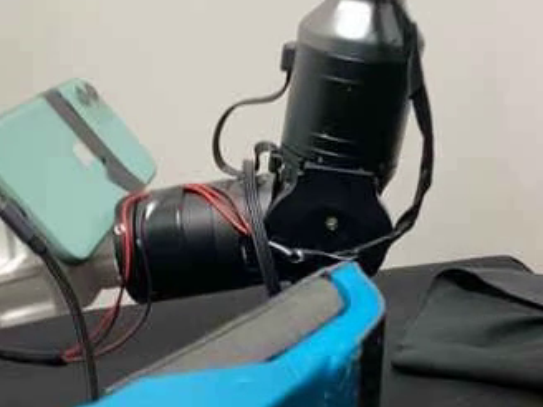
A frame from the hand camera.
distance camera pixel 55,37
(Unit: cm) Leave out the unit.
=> 73.7
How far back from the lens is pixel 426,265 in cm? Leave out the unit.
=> 80.4
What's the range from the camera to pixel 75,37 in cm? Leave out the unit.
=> 73.8
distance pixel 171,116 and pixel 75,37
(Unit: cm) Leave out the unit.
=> 12.2
